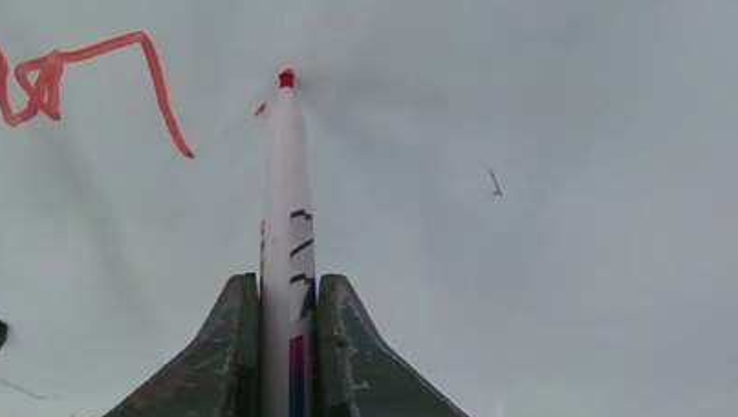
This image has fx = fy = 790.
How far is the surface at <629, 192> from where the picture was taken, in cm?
20.6
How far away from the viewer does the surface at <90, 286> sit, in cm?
24.3
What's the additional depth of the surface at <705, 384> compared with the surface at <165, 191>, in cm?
6.6
